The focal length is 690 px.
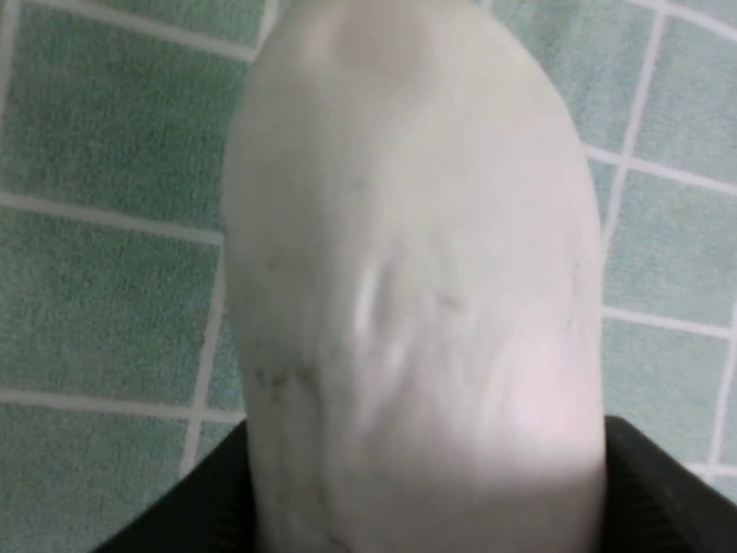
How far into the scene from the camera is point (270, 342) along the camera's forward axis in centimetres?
8.2

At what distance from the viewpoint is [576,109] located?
163 millimetres

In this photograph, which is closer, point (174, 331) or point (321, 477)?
point (321, 477)

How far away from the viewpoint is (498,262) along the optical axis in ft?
0.273

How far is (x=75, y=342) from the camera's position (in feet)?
0.457

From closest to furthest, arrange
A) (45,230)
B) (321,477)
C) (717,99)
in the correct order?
(321,477)
(45,230)
(717,99)

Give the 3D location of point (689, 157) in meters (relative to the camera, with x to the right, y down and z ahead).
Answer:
(0.081, -0.030, 0.173)

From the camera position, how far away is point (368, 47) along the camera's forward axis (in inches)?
3.35

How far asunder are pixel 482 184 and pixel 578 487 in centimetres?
4.1

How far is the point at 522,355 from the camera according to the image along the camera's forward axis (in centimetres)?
8.4

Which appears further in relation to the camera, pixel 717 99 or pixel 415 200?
pixel 717 99

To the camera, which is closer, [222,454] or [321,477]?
[321,477]

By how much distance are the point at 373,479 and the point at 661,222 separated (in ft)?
0.410

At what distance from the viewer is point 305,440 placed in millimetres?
79

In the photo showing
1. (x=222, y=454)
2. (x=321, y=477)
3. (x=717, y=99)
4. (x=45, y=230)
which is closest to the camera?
(x=321, y=477)

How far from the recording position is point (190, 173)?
142 mm

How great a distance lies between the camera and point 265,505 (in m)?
0.086

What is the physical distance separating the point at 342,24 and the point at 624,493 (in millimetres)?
72

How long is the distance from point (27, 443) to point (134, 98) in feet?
0.229

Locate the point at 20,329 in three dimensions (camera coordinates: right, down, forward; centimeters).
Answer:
(-6.6, 1.0, 13.6)

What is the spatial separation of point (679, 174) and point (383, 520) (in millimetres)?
133

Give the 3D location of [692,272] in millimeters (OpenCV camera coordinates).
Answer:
(84, -1, 176)
